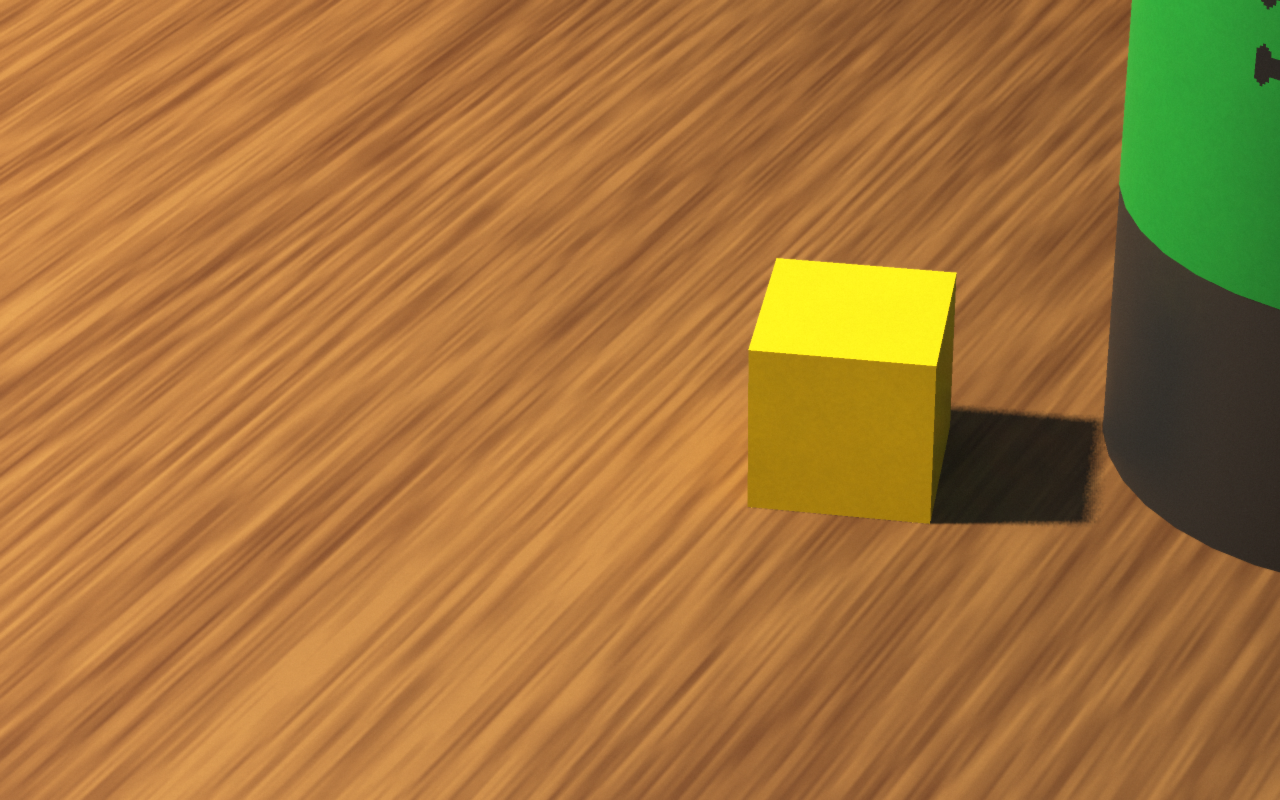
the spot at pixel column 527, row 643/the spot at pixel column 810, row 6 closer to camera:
The spot at pixel column 527, row 643
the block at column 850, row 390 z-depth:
0.464 metres
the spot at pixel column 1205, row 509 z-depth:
0.465 metres
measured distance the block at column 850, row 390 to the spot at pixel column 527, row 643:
0.056 metres
